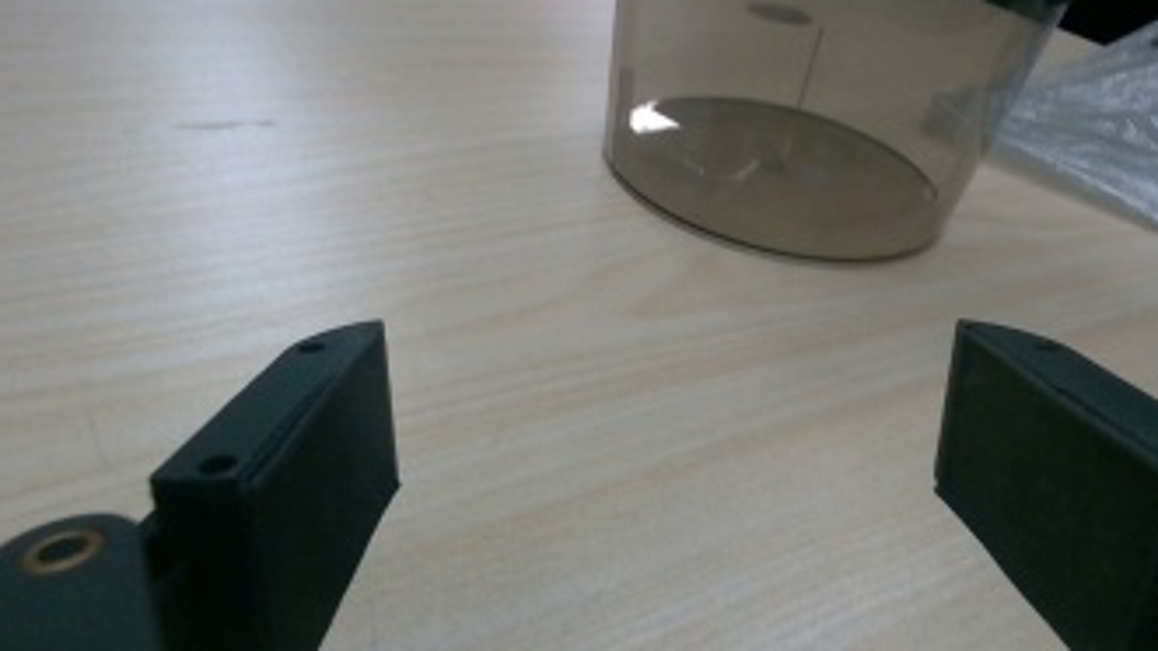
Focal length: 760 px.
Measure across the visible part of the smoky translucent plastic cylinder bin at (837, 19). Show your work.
Real span ≈ 13.5 cm
Opposite edges: (613, 77), (1023, 77)
Apparent span = 1023 − 613 = 410 px
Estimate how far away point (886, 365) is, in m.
0.23
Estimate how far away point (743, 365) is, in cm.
21.9
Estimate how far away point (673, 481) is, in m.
0.18
